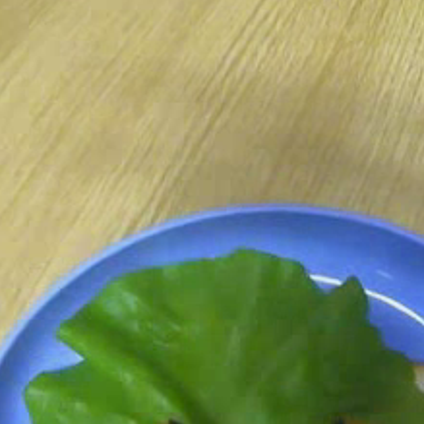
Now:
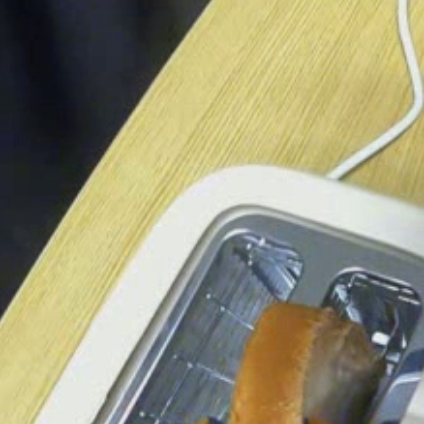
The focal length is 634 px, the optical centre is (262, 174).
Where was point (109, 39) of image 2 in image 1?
out of view
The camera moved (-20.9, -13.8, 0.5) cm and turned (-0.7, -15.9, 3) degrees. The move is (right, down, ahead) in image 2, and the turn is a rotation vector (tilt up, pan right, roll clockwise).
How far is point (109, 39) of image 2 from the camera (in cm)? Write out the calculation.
In image 1: out of view, so can't triangulate
Depth: about 84.0 cm
